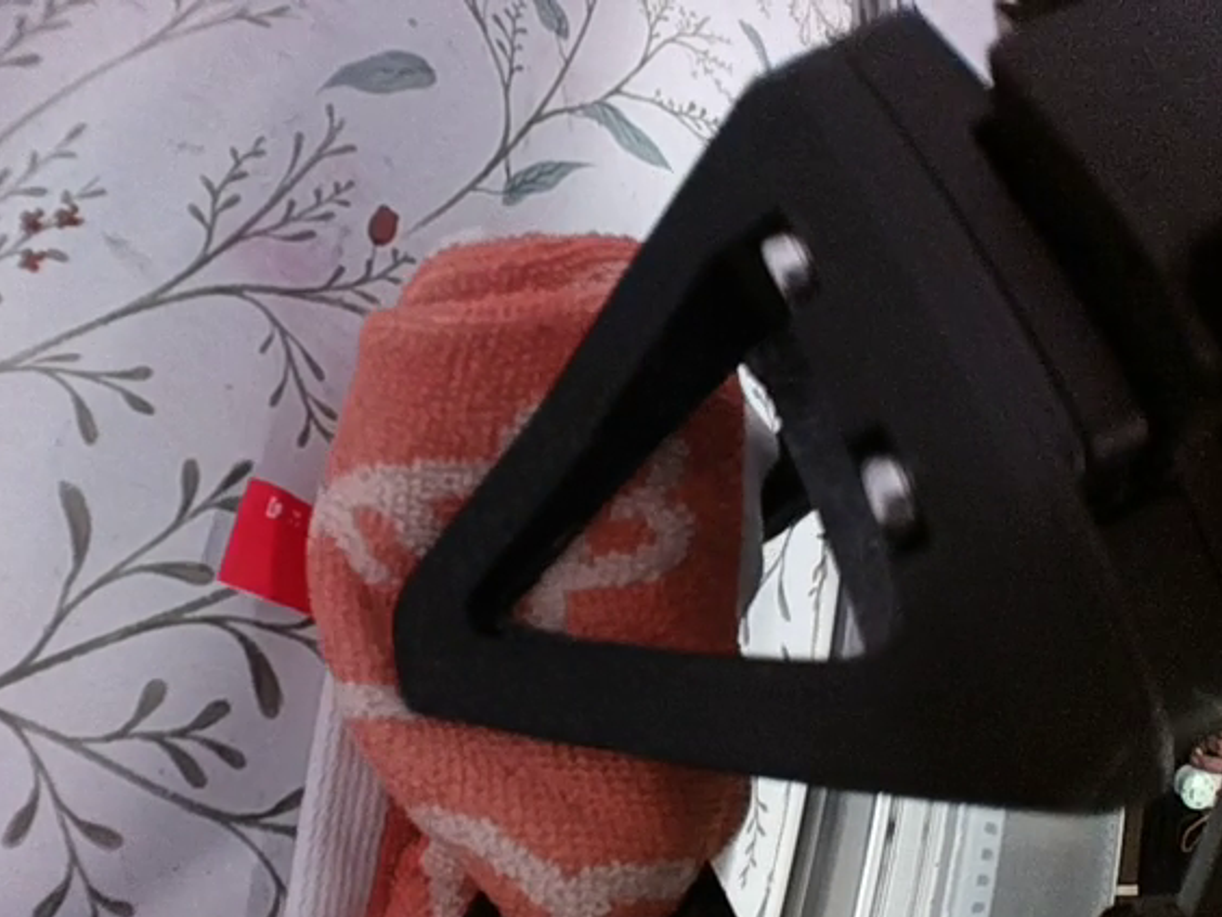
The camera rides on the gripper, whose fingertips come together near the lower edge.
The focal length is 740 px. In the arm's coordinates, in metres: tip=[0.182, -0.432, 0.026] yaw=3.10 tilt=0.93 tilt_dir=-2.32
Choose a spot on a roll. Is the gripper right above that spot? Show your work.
Roll: at (540, 848)
Spot straight below the gripper: (493, 847)
Error right in the image ≈ -0.021 m, ignoring height (the point only appears right of the landing spot because of the viewpoint)
Error up in the image ≈ 0.011 m
Image right, in the arm's axes = (cos(yaw), sin(yaw)) = (cos(3.10), sin(3.10)) = (-0.999, 0.042)
Image up, in the arm's axes = (-sin(yaw), cos(yaw)) = (-0.042, -0.999)
Move = error right · image right + error up · image up = -0.021 · (-0.999, 0.042) + 0.011 · (-0.042, -0.999) = (0.021, -0.012) m
Goal = tip + move = (0.182, -0.432) + (0.021, -0.012) = (0.203, -0.444) m
Distance to move = √(0.021² + (-0.012)²) = 0.024 m
Lined up (within 0.02 m)? 0.024 ≥ 0.02, so no
